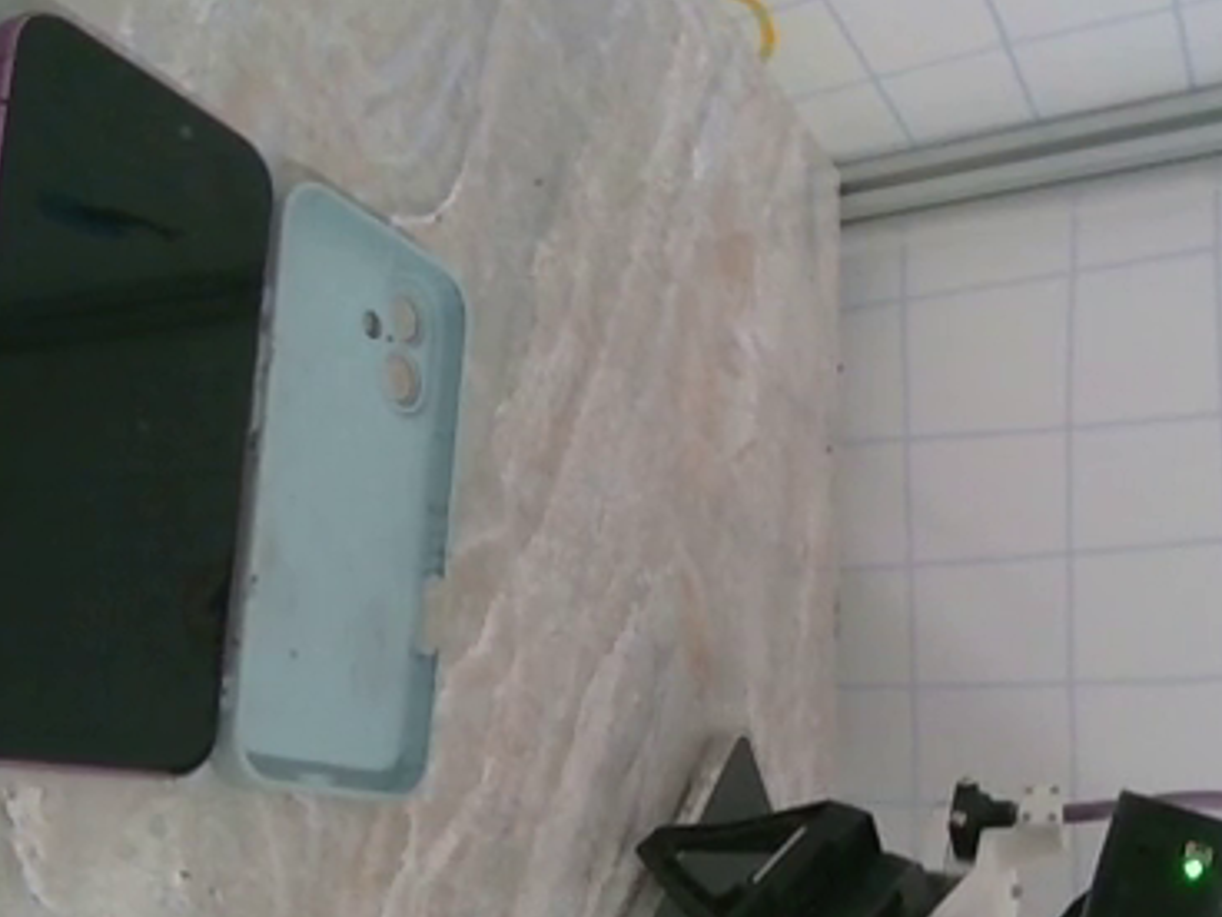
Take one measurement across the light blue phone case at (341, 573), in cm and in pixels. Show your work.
Physical size ≈ 15.4 cm
Edges: (321, 785), (377, 219)
Apparent size = √((377 - 321)² + (785 - 219)²) = 569 px
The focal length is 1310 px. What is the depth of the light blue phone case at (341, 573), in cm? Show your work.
Depth = focal length × physical size / apparent size = 1310 × 15.4 / 569 = 35.5 cm
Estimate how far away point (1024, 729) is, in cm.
72.0
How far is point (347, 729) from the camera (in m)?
0.34
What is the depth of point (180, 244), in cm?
28.0
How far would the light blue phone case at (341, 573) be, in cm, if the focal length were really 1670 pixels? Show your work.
Depth = focal length × physical size / apparent size = 1670 × 15.4 / 569 = 45.2 cm
